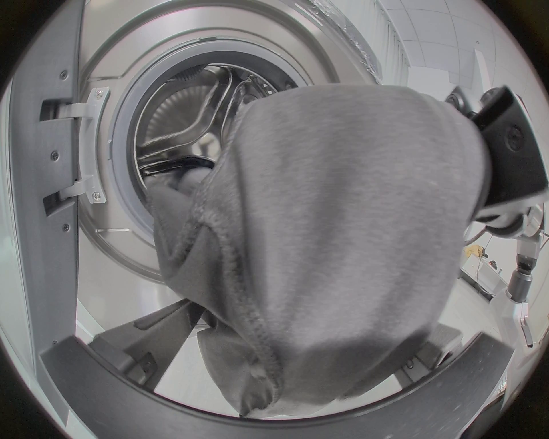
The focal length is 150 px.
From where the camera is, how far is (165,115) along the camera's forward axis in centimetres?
29.9

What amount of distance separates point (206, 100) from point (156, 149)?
201mm

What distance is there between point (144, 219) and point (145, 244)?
0.04m

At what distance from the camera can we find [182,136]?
1.109 feet

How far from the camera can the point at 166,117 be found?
0.30 meters

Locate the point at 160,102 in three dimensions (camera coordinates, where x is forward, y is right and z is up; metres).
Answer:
(0.277, -0.318, 0.326)

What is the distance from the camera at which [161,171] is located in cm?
36.0

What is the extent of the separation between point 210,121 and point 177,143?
0.365ft

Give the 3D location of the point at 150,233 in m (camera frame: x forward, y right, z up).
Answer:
(0.161, -0.166, -0.020)

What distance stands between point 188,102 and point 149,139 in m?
0.15

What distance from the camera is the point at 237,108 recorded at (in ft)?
1.28

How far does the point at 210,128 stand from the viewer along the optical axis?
365mm

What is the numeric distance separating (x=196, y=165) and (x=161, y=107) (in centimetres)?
20.4

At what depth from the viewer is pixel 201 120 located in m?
0.34

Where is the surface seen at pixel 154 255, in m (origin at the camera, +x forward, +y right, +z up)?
(0.177, -0.178, -0.053)

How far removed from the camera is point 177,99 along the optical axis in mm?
297

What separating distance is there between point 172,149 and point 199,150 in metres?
0.08

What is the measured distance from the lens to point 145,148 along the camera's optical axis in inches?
11.96
